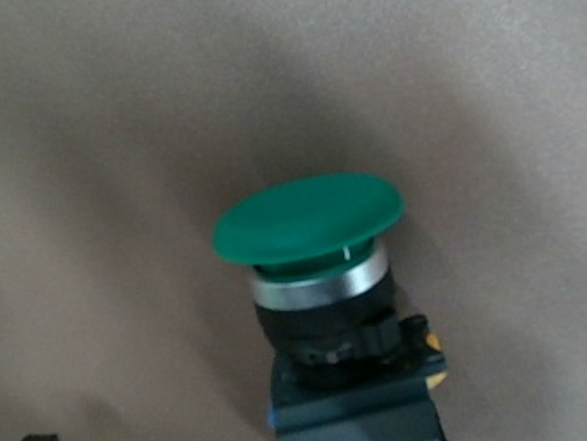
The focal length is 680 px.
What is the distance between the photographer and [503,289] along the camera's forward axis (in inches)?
6.33

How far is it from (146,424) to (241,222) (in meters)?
0.066

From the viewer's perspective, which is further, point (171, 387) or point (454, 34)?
point (171, 387)

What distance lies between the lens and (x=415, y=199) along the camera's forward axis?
15.6cm

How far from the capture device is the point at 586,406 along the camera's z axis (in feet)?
0.551

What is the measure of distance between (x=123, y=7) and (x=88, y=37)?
1.0 centimetres

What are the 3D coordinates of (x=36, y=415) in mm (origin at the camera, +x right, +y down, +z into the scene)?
(-66, 50, 176)

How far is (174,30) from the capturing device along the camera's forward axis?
149 mm

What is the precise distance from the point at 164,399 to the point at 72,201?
5.5cm

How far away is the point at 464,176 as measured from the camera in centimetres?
15.4

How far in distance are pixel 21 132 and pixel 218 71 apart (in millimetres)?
48

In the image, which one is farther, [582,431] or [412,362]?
[582,431]

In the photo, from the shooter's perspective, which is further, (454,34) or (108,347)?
(108,347)

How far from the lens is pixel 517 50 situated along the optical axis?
146 mm

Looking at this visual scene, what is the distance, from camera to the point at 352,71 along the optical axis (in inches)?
5.88

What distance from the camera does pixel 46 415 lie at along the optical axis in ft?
0.577

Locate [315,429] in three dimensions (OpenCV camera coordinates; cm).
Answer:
(0.5, 4.4, 14.2)
